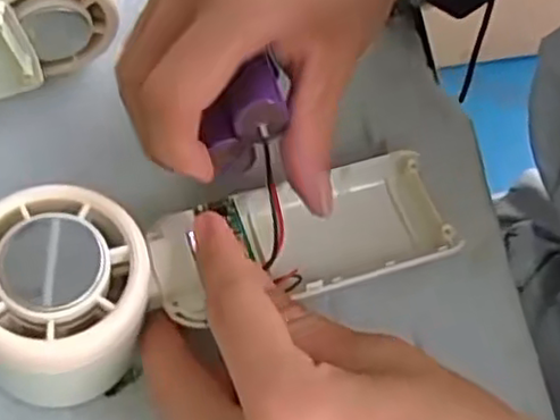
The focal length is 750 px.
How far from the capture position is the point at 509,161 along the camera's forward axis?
2.261 feet

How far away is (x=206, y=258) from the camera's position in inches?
8.79

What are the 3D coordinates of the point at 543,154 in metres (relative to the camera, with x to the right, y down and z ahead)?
(0.124, -0.027, 0.360)

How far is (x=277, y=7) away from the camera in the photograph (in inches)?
8.67

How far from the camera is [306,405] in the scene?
0.184 metres

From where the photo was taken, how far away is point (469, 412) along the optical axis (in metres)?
0.195

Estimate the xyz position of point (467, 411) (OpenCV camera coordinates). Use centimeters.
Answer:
(4.7, 5.1, 19.5)

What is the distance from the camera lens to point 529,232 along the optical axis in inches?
15.73

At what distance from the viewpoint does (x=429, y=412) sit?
188mm

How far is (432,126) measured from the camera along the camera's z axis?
1.003 ft

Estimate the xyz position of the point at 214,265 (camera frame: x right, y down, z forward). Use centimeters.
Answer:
(-2.0, 1.6, 22.1)

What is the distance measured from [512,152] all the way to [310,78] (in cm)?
49.1

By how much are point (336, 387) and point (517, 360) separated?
10.3cm

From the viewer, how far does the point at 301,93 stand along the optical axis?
24.3 centimetres
